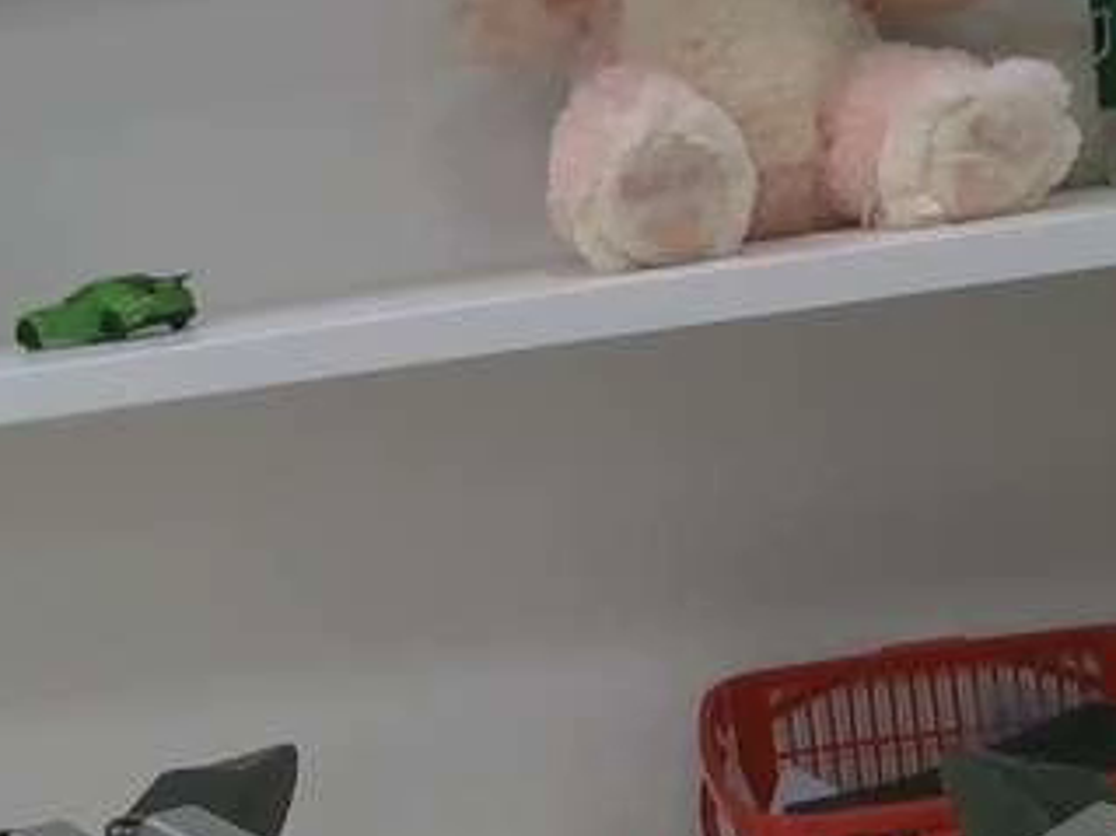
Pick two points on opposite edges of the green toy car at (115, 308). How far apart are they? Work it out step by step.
Physical span ≈ 7.5 cm
Opposite edges: (20, 324), (193, 296)
Span in the image = √((193 - 20)² + (324 - 296)²) = 175 px
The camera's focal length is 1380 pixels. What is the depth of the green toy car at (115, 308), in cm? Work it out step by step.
Depth = focal length × physical span / span in the image = 1380 × 7.5 / 175 = 59.1 cm
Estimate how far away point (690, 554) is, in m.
0.73
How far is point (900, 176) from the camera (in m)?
0.50
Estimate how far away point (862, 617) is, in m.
0.73
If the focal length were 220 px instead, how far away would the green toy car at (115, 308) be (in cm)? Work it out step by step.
Depth = focal length × physical span / span in the image = 220 × 7.5 / 175 = 9.4 cm
